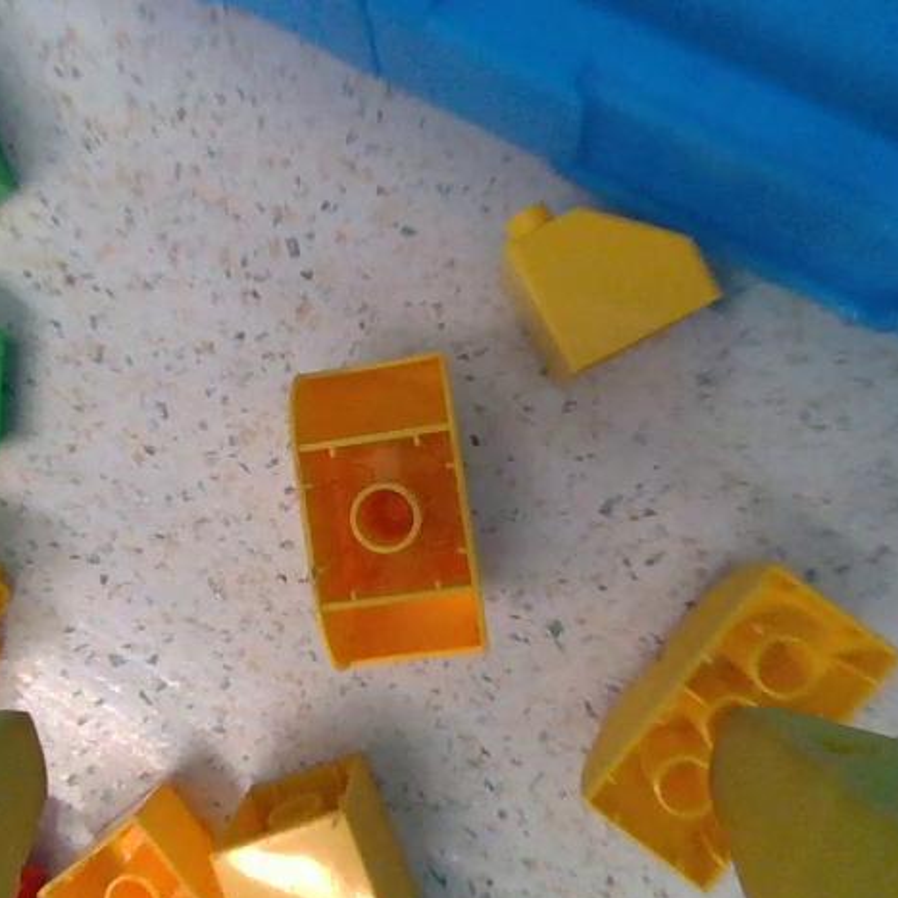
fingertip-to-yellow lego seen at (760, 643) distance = 10.0cm.
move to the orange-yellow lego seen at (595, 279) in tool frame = 4.3cm to the right, 4.1cm up, 7.9cm forward.
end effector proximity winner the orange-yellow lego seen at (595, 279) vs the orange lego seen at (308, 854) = The orange lego.
